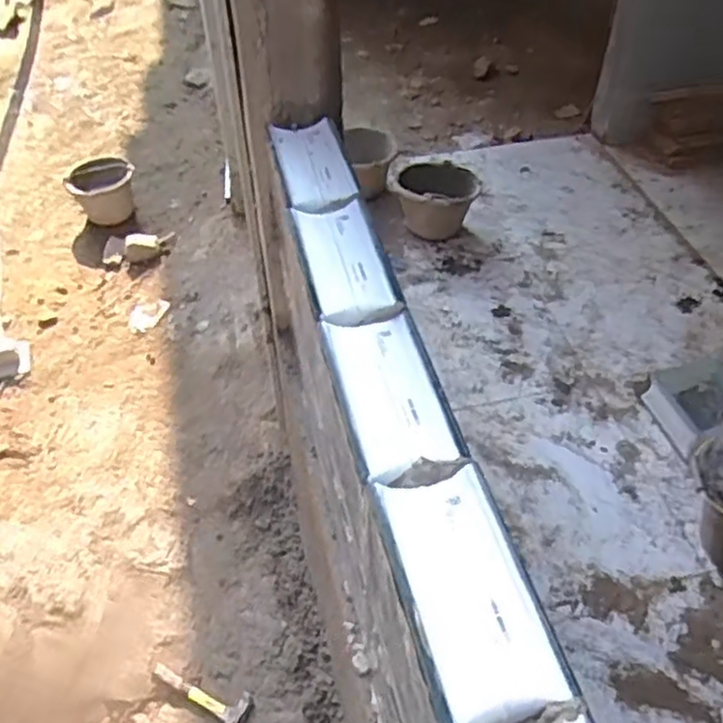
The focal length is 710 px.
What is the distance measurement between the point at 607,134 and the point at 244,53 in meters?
1.915

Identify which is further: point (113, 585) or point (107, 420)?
point (107, 420)

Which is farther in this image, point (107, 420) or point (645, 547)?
point (107, 420)

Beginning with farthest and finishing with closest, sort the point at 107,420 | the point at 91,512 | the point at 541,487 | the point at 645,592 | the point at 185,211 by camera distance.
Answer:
the point at 185,211 → the point at 107,420 → the point at 91,512 → the point at 541,487 → the point at 645,592

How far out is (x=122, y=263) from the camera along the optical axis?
2.381 m

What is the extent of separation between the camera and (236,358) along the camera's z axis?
198.1 centimetres

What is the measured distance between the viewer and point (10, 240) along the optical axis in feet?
8.059

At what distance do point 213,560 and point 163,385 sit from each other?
22.29 inches

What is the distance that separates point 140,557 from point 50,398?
0.600 metres

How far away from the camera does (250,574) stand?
1.592m

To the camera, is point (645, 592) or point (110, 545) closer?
point (645, 592)

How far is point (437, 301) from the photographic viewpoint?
1.988m

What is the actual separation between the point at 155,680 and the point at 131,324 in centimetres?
107.2

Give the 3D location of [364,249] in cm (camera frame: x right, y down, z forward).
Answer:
(0.4, -11.9, 76.1)

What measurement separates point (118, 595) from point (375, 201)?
149.1 cm

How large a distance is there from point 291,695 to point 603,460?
2.716 ft

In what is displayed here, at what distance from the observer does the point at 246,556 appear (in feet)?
5.339

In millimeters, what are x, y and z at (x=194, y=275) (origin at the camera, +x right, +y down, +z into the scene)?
(-535, -274, 2292)

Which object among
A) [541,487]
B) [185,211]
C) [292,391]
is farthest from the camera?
[185,211]

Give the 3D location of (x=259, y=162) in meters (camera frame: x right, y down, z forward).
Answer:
(-0.144, -0.280, 1.007)

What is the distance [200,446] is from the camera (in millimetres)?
1826

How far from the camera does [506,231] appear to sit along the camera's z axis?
2.197m

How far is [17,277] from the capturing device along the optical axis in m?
2.300
